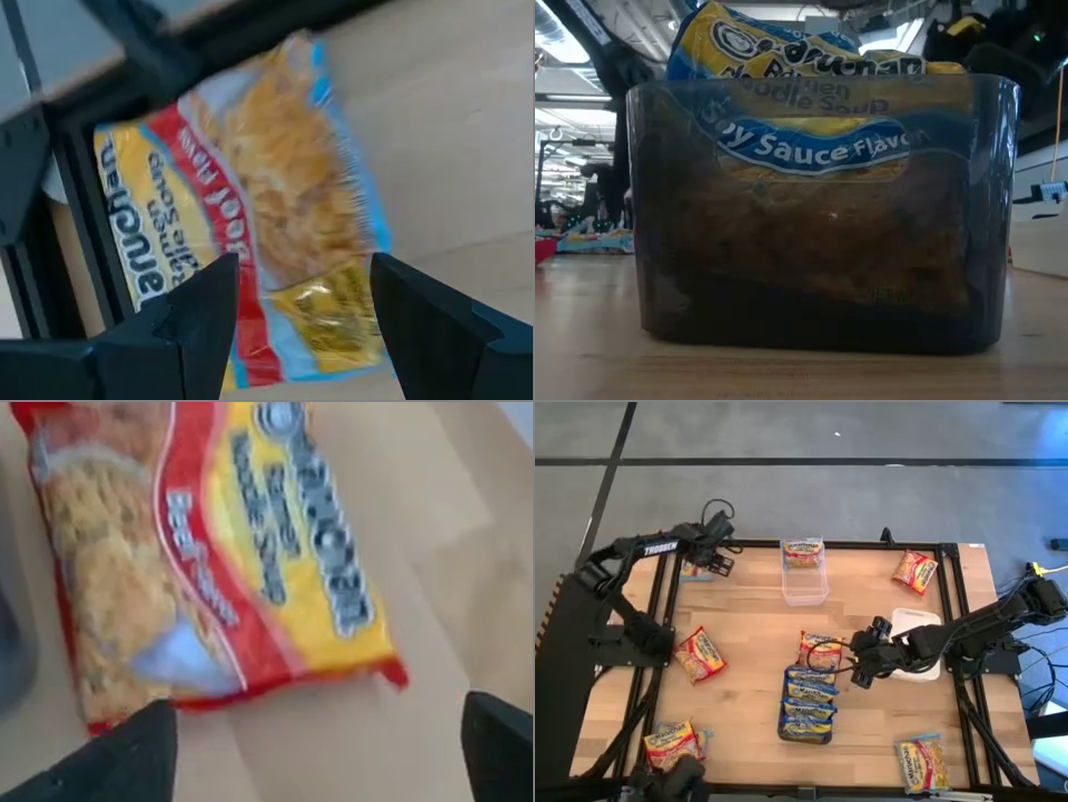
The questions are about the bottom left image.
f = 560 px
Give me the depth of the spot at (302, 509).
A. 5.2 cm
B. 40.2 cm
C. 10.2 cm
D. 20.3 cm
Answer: D.
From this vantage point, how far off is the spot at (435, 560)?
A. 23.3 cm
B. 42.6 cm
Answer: A.
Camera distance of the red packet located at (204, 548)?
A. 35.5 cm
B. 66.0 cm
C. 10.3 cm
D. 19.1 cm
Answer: D.
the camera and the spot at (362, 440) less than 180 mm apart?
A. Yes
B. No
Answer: B.
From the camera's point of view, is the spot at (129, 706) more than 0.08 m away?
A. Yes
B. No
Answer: A.
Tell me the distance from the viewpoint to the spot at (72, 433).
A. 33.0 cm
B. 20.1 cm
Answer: B.
